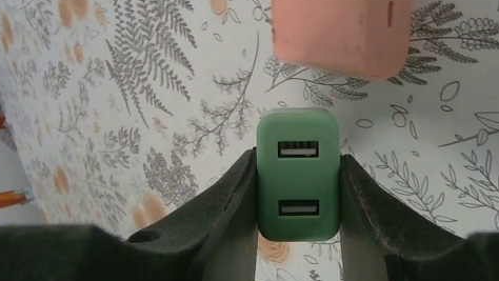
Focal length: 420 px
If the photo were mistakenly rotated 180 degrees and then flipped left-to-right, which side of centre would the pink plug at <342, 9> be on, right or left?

right

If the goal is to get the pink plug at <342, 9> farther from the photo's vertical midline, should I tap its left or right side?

left

